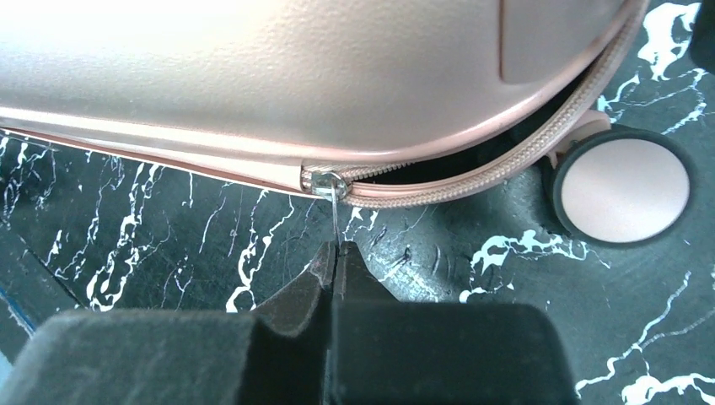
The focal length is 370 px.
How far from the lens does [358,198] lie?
5.56 inches

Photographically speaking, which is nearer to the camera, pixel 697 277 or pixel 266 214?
pixel 697 277

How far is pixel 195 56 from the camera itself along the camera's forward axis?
3.72 inches

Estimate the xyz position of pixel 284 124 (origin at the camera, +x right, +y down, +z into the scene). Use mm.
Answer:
(-23, -25, 113)

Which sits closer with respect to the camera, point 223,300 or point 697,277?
point 697,277

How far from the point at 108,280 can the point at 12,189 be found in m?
0.17

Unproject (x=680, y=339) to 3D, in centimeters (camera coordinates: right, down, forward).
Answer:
(17.2, 7.1, 19.3)

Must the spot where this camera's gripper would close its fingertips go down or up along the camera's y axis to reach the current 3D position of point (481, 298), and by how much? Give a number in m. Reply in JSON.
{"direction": "down", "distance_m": 0.040}

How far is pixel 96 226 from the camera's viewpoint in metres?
0.35

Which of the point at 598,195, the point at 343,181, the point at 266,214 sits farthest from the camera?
the point at 266,214

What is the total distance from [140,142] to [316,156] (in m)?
0.07

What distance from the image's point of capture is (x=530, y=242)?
0.22 m

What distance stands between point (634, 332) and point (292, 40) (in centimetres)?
23.1

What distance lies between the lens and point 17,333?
15.45 inches

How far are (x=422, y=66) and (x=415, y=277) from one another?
0.574 ft

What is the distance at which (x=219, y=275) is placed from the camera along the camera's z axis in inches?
11.72

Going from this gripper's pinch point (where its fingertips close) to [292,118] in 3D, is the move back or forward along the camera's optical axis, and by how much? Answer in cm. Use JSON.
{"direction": "back", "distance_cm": 4.0}

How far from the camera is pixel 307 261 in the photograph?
27.0 centimetres

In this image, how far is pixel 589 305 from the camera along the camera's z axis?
0.680 feet

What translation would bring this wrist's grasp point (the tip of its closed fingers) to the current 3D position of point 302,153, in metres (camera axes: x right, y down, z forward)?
(-0.011, -0.035, -0.026)

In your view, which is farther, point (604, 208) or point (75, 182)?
point (75, 182)

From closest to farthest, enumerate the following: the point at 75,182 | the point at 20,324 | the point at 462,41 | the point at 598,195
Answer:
the point at 462,41 → the point at 598,195 → the point at 75,182 → the point at 20,324

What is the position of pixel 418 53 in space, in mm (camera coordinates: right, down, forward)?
(14, -36, 85)

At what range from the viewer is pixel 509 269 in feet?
0.73

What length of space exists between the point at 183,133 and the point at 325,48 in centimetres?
6.7

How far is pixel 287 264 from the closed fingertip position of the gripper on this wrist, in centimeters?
13.6

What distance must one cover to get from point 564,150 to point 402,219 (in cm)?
10.4
